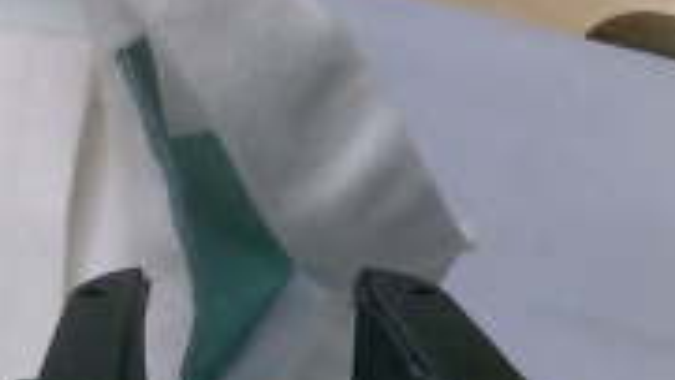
How far is the spot at pixel <5, 281> from me, looking through this camera?
0.155 meters
Guess how far the spot at pixel <591, 13> is from the lens.
0.337 meters
What distance separates the spot at pixel <673, 180> from the camera?
0.274 meters
